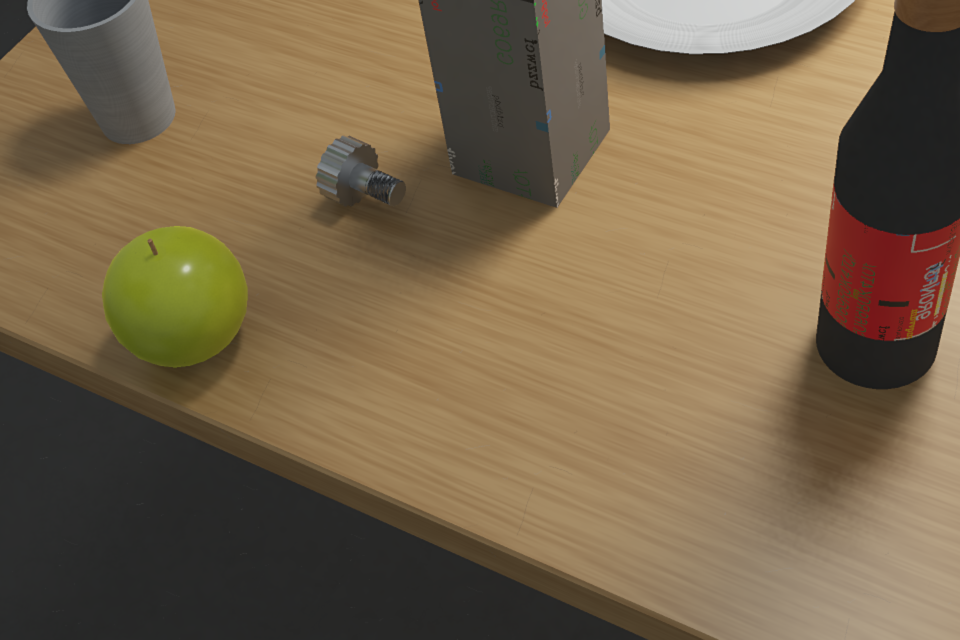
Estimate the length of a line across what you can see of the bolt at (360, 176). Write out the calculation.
Actual span ~ 5.1 cm
Edges: (321, 159), (403, 195)
Apparent span = sqrt((403 - 321)**2 + (195 - 159)**2) = 90 px
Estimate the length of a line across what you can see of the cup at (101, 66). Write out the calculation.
Actual span ~ 5.6 cm
Edges: (67, 75), (160, 52)
Apparent span = sqrt((160 - 67)**2 + (75 - 52)**2) = 96 px
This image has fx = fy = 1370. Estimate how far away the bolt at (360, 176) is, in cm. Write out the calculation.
Depth = focal length * actual span / apparent span = 1370 * 5.1 / 90 = 77.6 cm
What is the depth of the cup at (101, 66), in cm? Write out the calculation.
Depth = focal length * actual span / apparent span = 1370 * 5.6 / 96 = 79.9 cm
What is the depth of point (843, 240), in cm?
61.5
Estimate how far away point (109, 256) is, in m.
0.799
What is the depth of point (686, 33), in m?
0.843
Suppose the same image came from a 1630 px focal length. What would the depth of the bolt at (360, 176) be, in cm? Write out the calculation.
Depth = focal length * actual span / apparent span = 1630 * 5.1 / 90 = 92.4 cm
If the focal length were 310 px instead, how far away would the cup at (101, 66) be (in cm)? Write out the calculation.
Depth = focal length * actual span / apparent span = 310 * 5.6 / 96 = 18.1 cm
